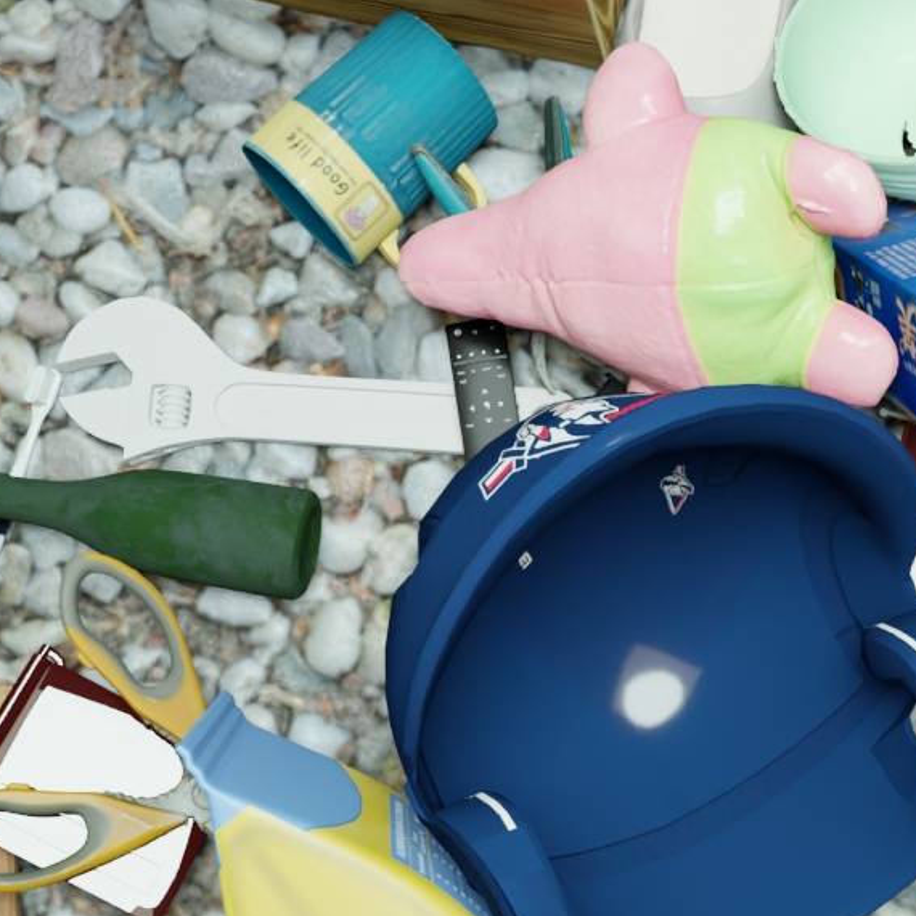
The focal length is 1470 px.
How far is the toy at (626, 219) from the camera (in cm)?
66.3
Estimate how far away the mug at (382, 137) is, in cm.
75.6
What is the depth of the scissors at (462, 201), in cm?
73.6
